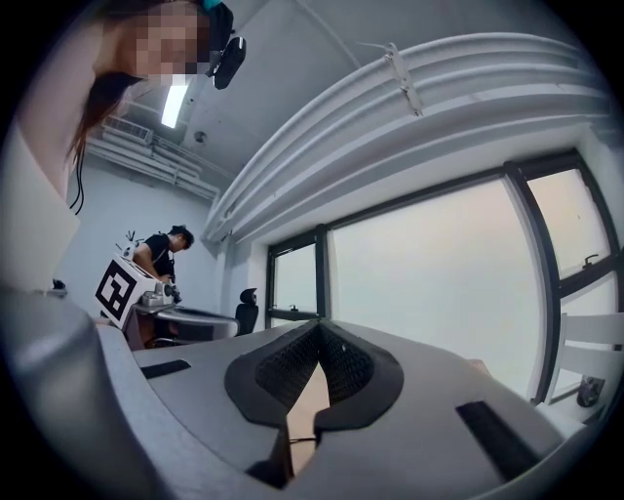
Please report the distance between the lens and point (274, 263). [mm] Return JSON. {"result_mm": 1911}
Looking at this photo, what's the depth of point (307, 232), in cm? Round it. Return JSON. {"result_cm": 159}
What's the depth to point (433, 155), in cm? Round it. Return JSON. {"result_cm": 65}
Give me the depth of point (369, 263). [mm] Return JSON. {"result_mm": 1152}
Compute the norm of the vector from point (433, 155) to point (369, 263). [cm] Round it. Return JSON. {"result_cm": 87}
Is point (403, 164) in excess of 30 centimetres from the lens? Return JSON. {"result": true}
